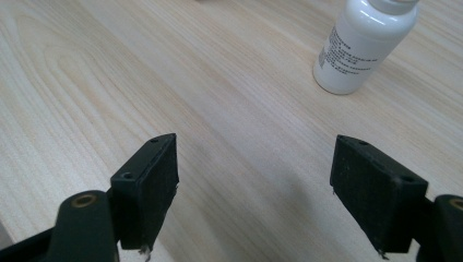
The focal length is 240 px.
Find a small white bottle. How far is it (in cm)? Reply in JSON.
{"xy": [375, 23], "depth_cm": 10.0}
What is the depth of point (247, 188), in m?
0.122
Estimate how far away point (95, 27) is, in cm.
16.1
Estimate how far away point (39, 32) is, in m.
0.158
